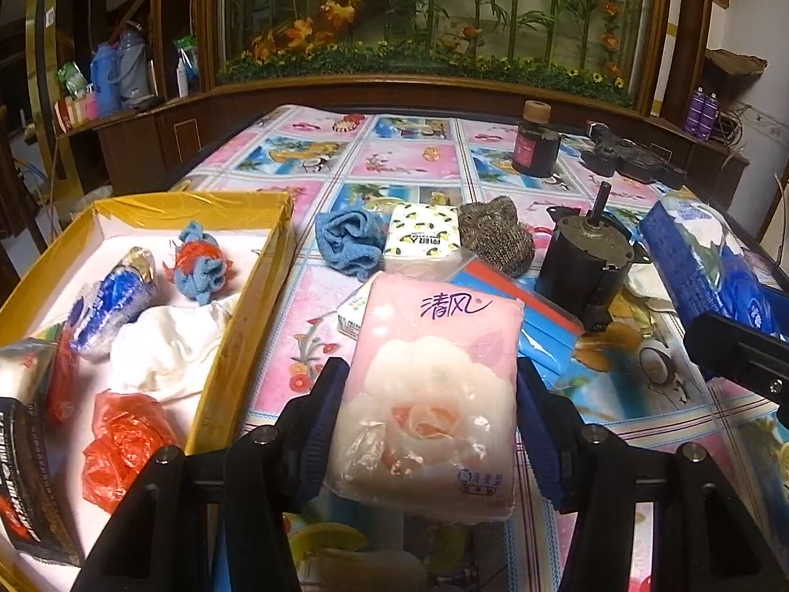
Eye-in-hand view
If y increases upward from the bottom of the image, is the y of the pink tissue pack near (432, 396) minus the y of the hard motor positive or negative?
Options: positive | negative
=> negative
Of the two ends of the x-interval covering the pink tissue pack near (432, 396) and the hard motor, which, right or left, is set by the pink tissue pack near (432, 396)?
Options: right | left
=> left
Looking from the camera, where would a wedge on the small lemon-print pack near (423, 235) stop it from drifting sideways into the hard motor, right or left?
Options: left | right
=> right
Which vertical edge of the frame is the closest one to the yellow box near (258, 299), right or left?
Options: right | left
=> left
